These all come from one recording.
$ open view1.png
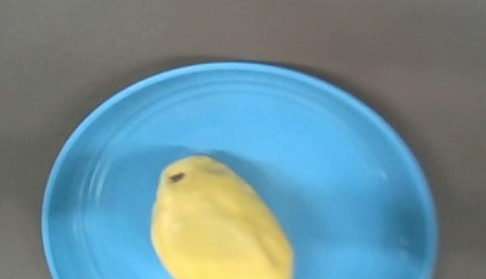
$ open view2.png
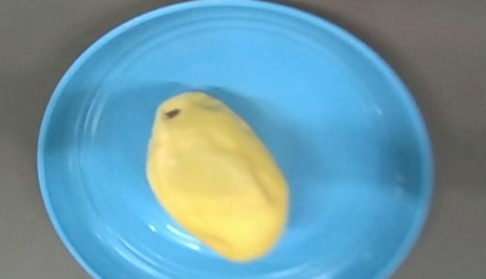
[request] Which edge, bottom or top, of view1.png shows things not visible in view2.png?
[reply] top
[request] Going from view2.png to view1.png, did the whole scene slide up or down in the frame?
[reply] down
